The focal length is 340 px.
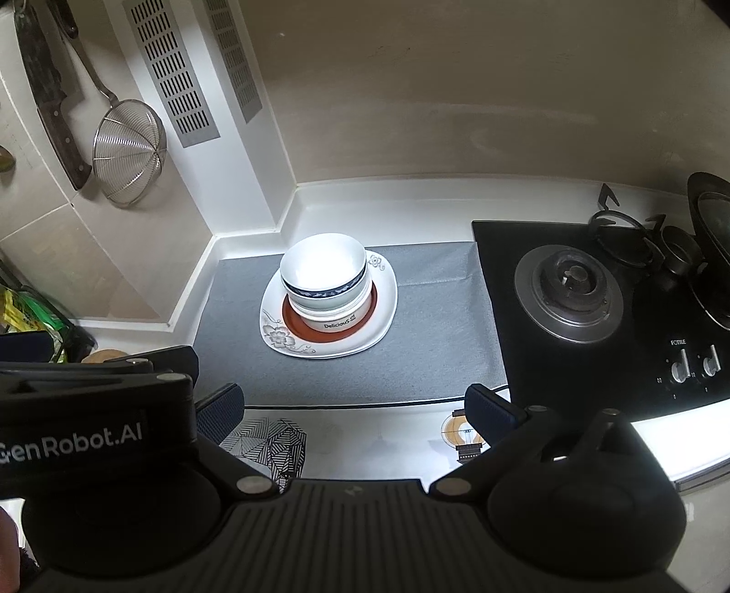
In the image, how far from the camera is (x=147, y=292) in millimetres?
457

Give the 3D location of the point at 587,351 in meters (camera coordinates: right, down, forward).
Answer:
(0.331, 0.065, 0.414)

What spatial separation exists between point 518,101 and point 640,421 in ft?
1.813

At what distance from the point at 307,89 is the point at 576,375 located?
2.066ft

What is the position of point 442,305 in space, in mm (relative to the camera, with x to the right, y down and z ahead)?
(123, -2, 504)

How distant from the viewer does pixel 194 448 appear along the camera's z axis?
0.208ft

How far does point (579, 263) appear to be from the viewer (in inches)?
18.38

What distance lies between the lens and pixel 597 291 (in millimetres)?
430

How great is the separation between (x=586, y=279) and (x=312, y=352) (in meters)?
0.432

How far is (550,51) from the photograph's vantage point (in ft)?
1.249

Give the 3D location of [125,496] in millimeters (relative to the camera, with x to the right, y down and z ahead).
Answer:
(-43, 34, 43)

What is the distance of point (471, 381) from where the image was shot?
42.8 centimetres

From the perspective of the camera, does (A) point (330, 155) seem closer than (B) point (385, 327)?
No

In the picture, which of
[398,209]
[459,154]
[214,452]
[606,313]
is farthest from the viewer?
[398,209]

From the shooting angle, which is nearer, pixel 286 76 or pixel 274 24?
pixel 274 24

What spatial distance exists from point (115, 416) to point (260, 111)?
1.957 ft

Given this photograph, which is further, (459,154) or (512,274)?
(459,154)

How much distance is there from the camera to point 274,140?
57.0 cm

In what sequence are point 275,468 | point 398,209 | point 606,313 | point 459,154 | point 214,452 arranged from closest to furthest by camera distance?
point 214,452 < point 275,468 < point 606,313 < point 459,154 < point 398,209

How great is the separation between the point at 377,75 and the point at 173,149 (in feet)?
1.201

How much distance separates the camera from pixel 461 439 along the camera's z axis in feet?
1.254

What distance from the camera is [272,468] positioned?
0.383m
